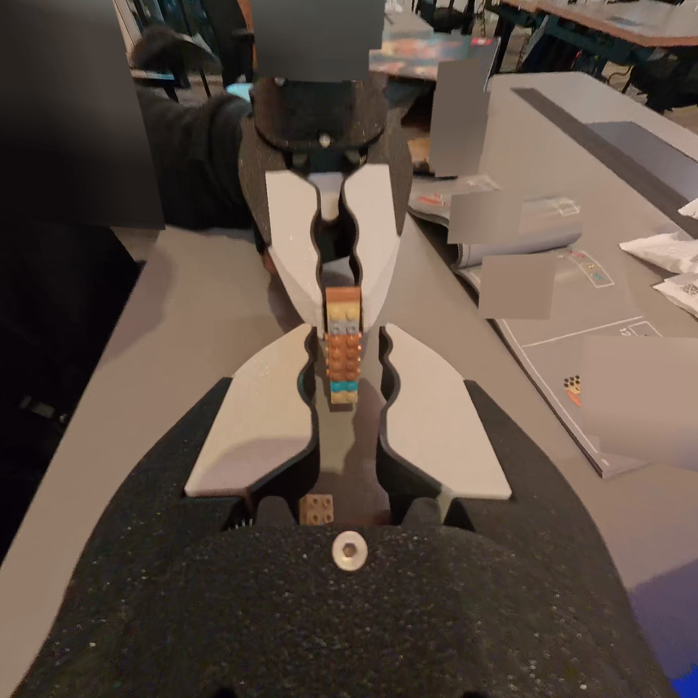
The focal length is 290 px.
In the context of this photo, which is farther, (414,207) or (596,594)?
(414,207)

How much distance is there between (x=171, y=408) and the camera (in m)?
0.204

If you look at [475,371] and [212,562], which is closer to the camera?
[212,562]

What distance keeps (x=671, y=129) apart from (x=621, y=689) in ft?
2.455

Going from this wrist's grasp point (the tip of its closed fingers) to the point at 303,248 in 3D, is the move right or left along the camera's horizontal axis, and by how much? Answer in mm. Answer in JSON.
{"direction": "left", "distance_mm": 23}

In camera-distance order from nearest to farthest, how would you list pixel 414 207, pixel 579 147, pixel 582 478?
pixel 582 478, pixel 414 207, pixel 579 147

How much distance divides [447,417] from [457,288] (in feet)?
0.700

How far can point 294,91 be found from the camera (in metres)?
0.157

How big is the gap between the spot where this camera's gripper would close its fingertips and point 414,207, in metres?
0.242

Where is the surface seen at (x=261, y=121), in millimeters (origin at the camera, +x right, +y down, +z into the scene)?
(-46, -120, 155)

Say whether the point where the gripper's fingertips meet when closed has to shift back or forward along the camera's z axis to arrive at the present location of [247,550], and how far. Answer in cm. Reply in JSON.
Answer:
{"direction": "back", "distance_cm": 9.5}

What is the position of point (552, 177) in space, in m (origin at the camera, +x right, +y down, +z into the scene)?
(0.264, -0.223, 0.380)

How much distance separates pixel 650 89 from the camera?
1815 mm

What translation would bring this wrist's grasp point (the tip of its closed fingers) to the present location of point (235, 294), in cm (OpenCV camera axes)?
(-10.3, -4.0, 12.1)

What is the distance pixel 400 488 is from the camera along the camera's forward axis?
7.2 cm

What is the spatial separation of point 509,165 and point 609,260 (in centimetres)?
20.1

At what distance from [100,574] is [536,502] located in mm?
82

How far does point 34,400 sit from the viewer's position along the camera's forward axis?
7.66 inches

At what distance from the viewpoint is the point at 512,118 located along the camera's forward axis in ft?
1.615

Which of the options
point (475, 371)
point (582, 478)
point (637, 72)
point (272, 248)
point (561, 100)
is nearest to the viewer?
point (272, 248)

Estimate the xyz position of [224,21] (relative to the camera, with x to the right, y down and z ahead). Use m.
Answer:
(-0.658, -1.732, 1.551)

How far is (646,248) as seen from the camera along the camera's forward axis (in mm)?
284

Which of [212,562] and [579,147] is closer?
[212,562]

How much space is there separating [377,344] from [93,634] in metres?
0.204

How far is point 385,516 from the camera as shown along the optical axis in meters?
0.165

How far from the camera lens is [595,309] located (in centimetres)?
24.4

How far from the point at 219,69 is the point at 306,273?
51.8 centimetres
